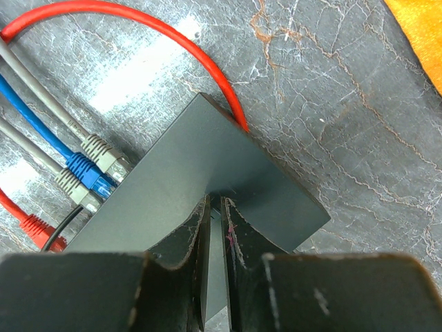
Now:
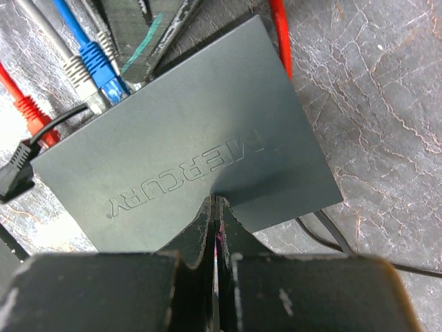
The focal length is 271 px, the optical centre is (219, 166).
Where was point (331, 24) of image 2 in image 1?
[276, 106]
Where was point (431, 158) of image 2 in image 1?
[387, 206]
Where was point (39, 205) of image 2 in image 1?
hidden
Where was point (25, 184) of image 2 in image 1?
hidden
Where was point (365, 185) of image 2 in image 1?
[333, 235]
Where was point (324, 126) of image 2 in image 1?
hidden
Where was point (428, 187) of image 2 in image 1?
[390, 231]
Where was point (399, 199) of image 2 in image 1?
[366, 244]
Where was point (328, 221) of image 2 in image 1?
hidden
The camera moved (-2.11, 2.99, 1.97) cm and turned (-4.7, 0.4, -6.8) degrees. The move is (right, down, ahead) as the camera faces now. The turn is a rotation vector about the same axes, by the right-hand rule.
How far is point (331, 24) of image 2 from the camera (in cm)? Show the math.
In image 1: (276, 106)
Lens distortion: small
With the camera's turn undone = (276, 106) rotated by (4.7, -0.4, 6.8) degrees = (283, 90)
Shift in y = 90 - 24 = 66 px
Pixels from centre = 90 - 166 = -76 px
Depth = (focal length · move down - pixels from centre · move ahead) / shift = (271 · 2.99 - (-76) · 1.97) / 66 = (810.29 - (-149.72)) / 66 = 960.01 / 66 = 14.5 cm
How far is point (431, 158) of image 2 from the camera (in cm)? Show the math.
In image 1: (387, 206)
Lens distortion: small
With the camera's turn undone = (387, 206) rotated by (4.7, -0.4, 6.8) degrees = (378, 203)
Shift in x = 378 - 431 = -53 px
Pixels from centre = 378 - 219 = 159 px
Depth = (focal length · move right - pixels from centre · move ahead) / shift = (271 · (-2.11) - 159 · 1.97) / (-53) = (-571.81 - 313.23) / (-53) = -885.04 / (-53) = 16.7 cm
